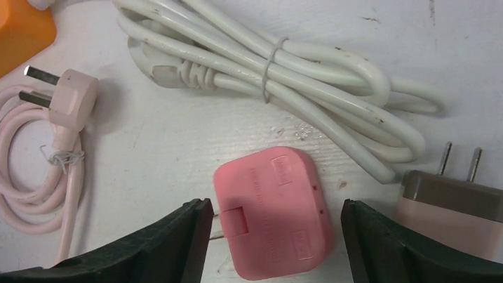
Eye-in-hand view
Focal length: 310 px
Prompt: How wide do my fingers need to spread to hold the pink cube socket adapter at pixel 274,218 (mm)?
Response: ~57 millimeters

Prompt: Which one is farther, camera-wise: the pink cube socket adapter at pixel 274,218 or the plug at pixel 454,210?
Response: The pink cube socket adapter

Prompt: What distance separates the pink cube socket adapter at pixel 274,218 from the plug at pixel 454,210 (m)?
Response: ~0.083 meters

